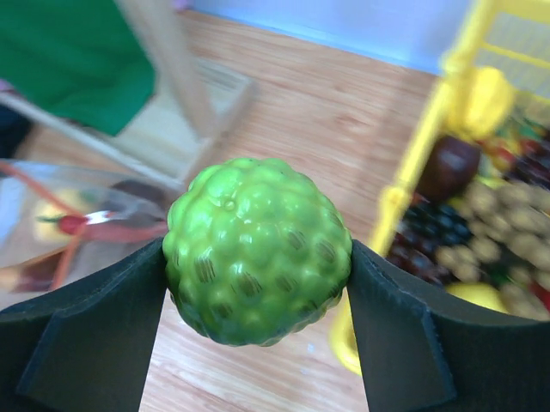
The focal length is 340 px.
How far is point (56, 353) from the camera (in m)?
0.07
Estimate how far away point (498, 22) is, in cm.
39.9
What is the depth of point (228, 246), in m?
0.11
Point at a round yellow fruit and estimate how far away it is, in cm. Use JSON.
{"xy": [478, 293], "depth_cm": 35.7}
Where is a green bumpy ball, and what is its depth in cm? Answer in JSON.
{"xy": [256, 246], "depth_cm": 10.9}
